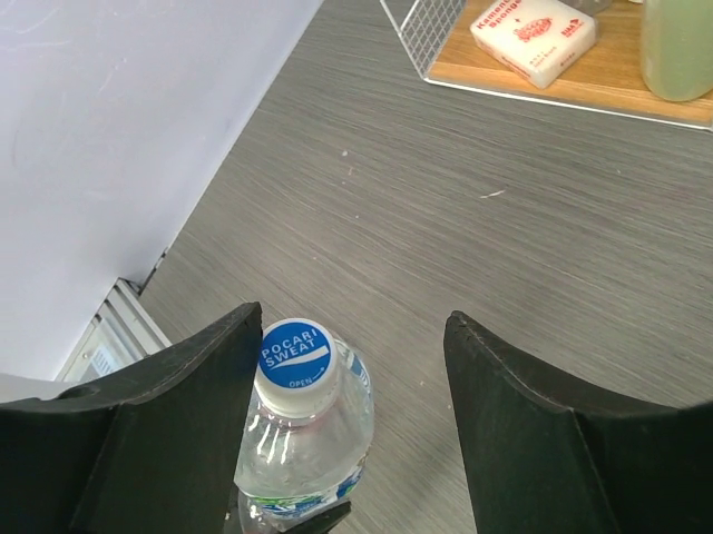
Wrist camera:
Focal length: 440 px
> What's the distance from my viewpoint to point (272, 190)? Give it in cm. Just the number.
61.1
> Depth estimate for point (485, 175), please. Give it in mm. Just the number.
454
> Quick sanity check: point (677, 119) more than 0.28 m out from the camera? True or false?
true
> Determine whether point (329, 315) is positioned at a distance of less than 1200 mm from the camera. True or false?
true
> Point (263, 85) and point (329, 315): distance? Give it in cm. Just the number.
41.7
